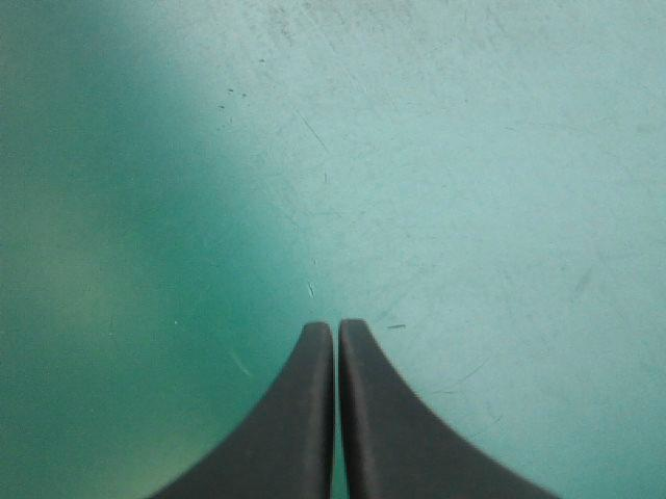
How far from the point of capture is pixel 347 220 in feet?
1.000

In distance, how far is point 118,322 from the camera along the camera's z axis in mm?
301

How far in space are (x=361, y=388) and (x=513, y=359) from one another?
20.8 centimetres

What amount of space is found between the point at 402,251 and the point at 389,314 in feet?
0.122

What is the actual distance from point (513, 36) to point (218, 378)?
27.8cm

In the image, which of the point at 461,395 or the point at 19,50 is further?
the point at 19,50

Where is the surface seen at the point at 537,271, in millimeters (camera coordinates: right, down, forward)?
(114, 26, 282)

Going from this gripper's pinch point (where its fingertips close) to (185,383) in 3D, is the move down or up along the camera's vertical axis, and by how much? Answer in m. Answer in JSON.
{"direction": "down", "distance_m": 0.056}

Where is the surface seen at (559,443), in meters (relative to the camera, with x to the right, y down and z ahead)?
(0.112, 0.107, 0.253)

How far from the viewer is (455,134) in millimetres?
316

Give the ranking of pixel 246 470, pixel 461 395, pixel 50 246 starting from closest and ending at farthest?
pixel 246 470, pixel 461 395, pixel 50 246

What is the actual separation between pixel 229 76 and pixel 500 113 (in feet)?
0.587

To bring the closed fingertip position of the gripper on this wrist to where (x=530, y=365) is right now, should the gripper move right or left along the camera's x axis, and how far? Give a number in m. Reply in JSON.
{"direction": "right", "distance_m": 0.102}

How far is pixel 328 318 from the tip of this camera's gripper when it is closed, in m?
0.168

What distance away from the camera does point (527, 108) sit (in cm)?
31.6

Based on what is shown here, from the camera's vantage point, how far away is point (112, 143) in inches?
13.54

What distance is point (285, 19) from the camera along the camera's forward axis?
0.362 m

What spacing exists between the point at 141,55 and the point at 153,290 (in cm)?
17.3

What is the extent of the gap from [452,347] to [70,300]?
0.223 meters

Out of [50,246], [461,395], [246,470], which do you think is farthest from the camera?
[50,246]

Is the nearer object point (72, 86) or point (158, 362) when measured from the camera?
point (158, 362)

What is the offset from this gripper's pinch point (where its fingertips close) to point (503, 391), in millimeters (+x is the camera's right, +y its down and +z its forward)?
(87, 54, 144)

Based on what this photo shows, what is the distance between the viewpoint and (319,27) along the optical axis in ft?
1.167

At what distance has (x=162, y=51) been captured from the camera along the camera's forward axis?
36.6 cm

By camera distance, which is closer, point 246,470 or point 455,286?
point 246,470

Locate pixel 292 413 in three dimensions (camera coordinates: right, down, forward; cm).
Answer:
(-0.6, 2.9, 7.9)

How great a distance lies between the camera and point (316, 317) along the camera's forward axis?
0.288m
